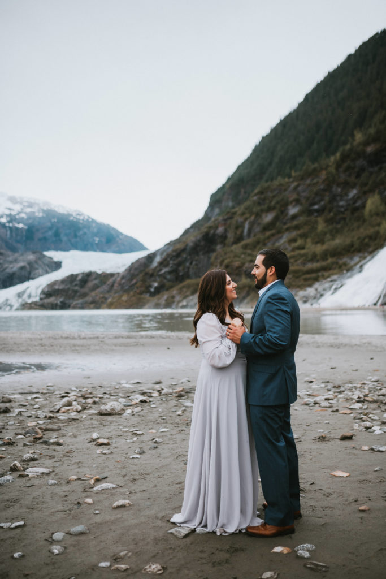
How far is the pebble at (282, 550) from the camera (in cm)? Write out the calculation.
Edge pixels: (272, 549), (291, 551)
True span ≈ 14.6 cm
Apparent span = √((291 - 272)² + (551 - 549)²) = 19 px
Focal length ≈ 440 px
Depth = focal length × true span / apparent span = 440 × 14.6 / 19 = 338.1 cm
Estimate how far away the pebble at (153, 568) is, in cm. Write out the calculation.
Edge pixels: (143, 568), (164, 570)
True span ≈ 15.1 cm
Apparent span = √((164 - 143)² + (570 - 568)²) = 21 px
Depth = focal length × true span / apparent span = 440 × 15.1 / 21 = 316.4 cm
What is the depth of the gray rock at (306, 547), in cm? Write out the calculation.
Edge pixels: (294, 548), (315, 548)
True span ≈ 16.5 cm
Apparent span = 315 - 294 = 21 px
Depth = focal length × true span / apparent span = 440 × 16.5 / 21 = 345.7 cm
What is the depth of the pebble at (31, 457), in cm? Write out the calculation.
Edge pixels: (21, 457), (38, 457)
True span ≈ 21.8 cm
Apparent span = 38 - 21 = 17 px
Depth = focal length × true span / apparent span = 440 × 21.8 / 17 = 564.2 cm
